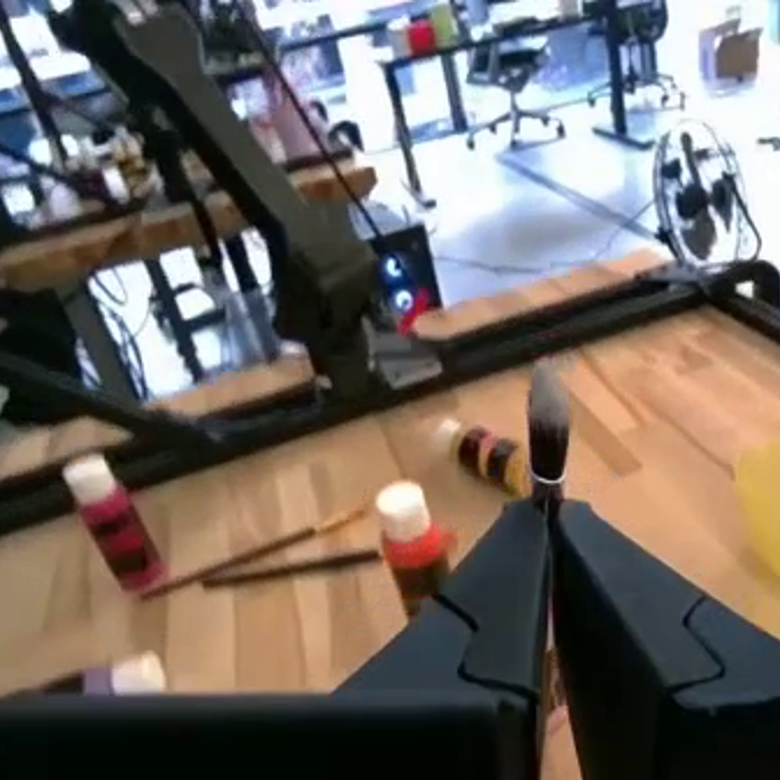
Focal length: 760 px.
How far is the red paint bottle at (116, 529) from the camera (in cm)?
54.1
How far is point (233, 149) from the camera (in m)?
0.62
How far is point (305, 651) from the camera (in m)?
0.46
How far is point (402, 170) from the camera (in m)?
4.44
